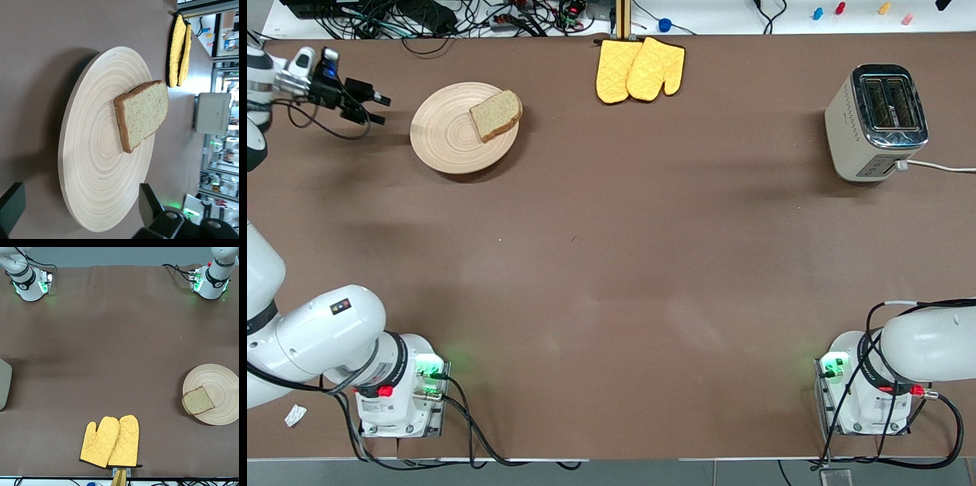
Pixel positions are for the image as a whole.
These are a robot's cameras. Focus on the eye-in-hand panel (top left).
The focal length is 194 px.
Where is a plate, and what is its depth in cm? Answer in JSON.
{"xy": [97, 164], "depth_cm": 32.7}
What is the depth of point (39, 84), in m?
0.231
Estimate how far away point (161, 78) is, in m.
0.598
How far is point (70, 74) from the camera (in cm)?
27.4
